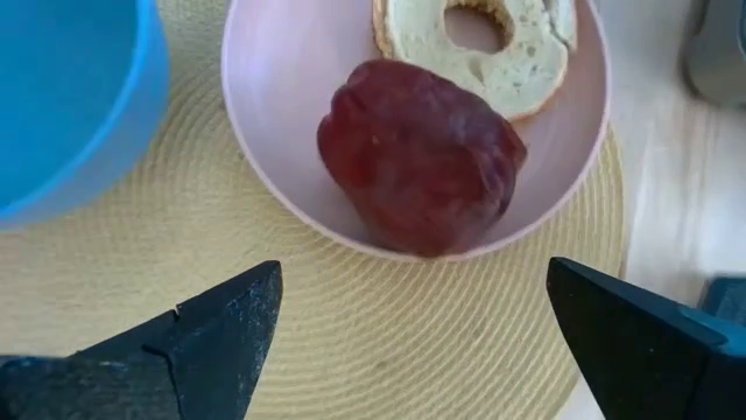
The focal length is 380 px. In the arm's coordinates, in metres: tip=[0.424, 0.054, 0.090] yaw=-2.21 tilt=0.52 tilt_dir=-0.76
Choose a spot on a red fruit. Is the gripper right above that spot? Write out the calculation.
Red fruit: pixel (420, 154)
Where the gripper would land: (387, 273)
Error right in the image: about 0.003 m
Error up in the image: about 0.038 m
Image right, in the arm's axes = (cos(yaw), sin(yaw)) = (cos(-2.21), sin(-2.21)) = (-0.597, -0.803)
Image up, in the arm's axes = (-sin(yaw), cos(yaw)) = (0.803, -0.597)
Move = error right * image right + error up * image up = 0.003 * (-0.597, -0.803) + 0.038 * (0.803, -0.597) = (0.029, -0.025) m
New position = tip + move = (0.424, 0.054) + (0.029, -0.025) = (0.453, 0.029) m
Length of the move = sqrt(0.029^2 + (-0.025)^2) = 0.038 m
Lined up (within 0.02 m)? 0.038 >= 0.02, so no
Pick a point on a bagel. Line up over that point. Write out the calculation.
Bagel: pixel (495, 41)
Where the gripper would land: (387, 273)
Error right in the image: about 0.056 m
Error up in the image: about 0.123 m
Image right, in the arm's axes = (cos(yaw), sin(yaw)) = (cos(-2.21), sin(-2.21)) = (-0.597, -0.803)
Image up, in the arm's axes = (-sin(yaw), cos(yaw)) = (0.803, -0.597)
Move = error right * image right + error up * image up = 0.056 * (-0.597, -0.803) + 0.123 * (0.803, -0.597) = (0.065, -0.118) m
New position = tip + move = (0.424, 0.054) + (0.065, -0.118) = (0.489, -0.064) m
Length of the move = sqrt(0.065^2 + (-0.118)^2) = 0.135 m
Lined up already (within 0.02 m)? 0.135 >= 0.02, so no
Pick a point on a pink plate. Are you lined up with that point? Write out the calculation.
Pink plate: pixel (281, 70)
Where the gripper would land: (387, 273)
Error right in the image: about -0.059 m
Error up in the image: about 0.107 m
Image right, in the arm's axes = (cos(yaw), sin(yaw)) = (cos(-2.21), sin(-2.21)) = (-0.597, -0.803)
Image up, in the arm's axes = (-sin(yaw), cos(yaw)) = (0.803, -0.597)
Move = error right * image right + error up * image up = -0.059 * (-0.597, -0.803) + 0.107 * (0.803, -0.597) = (0.121, -0.017) m
New position = tip + move = (0.424, 0.054) + (0.121, -0.017) = (0.545, 0.037) m
Length of the move = sqrt(0.121^2 + (-0.017)^2) = 0.122 m
Lined up (within 0.02 m)? 0.122 >= 0.02, so no
